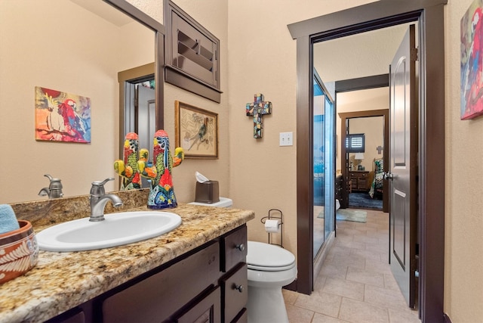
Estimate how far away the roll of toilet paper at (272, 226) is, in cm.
178.1
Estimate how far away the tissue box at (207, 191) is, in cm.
164.5
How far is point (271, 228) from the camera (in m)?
1.942
